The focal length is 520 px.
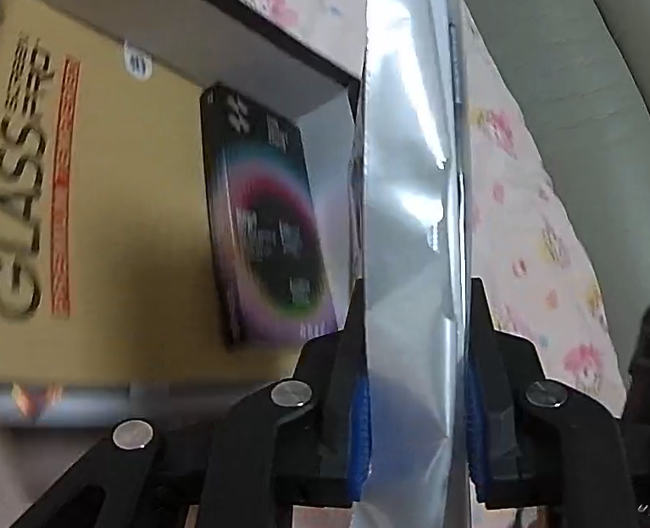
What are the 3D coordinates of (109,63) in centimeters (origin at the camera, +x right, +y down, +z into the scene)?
(-13.9, -11.6, 28.8)

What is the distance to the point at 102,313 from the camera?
0.253 metres

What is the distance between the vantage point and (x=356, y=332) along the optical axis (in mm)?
98

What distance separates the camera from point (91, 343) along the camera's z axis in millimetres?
243

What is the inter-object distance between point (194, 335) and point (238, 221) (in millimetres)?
80

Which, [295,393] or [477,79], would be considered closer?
[295,393]

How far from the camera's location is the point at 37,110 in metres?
0.241

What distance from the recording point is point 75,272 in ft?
0.803

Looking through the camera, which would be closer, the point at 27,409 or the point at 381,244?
the point at 381,244

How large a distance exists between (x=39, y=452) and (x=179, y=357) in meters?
0.101

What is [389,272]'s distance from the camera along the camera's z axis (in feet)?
0.281

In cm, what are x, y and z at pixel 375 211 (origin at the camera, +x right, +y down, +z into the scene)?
(0.8, -0.9, 8.5)

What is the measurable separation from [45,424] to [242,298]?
14.5 centimetres

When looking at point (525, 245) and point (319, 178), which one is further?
point (525, 245)

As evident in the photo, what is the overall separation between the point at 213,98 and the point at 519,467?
337 mm

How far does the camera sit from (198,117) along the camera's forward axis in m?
0.350

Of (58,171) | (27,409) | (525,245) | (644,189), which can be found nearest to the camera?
(27,409)

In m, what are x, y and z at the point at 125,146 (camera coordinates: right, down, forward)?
(-0.120, -0.064, 0.290)

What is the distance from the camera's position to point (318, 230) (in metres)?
0.411

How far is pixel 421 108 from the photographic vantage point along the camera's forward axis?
83 mm

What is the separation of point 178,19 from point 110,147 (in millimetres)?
90

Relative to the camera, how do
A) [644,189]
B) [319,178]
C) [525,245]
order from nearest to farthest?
[319,178] → [525,245] → [644,189]

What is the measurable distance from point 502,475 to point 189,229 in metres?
0.276
